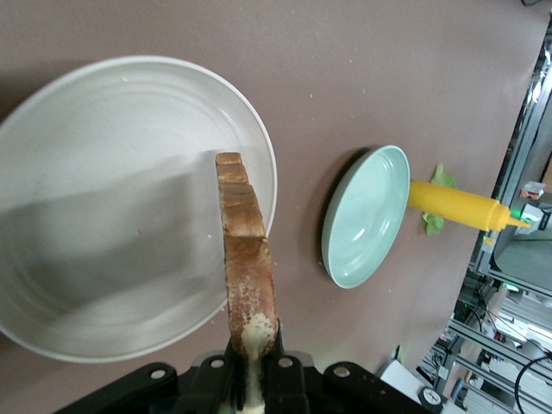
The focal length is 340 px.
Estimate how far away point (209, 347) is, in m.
0.329
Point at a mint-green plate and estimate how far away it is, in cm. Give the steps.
Pixel: (366, 207)
Opposite edges: (339, 285), (389, 146)
Span in the image = √((389 − 339)² + (285 − 146)²) = 148 px
True span ≈ 19.5 cm
Distance = focal length × true span / span in the image = 340 × 19.5 / 148 = 44.8 cm
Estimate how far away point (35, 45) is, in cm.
16.6
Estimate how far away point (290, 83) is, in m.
0.300
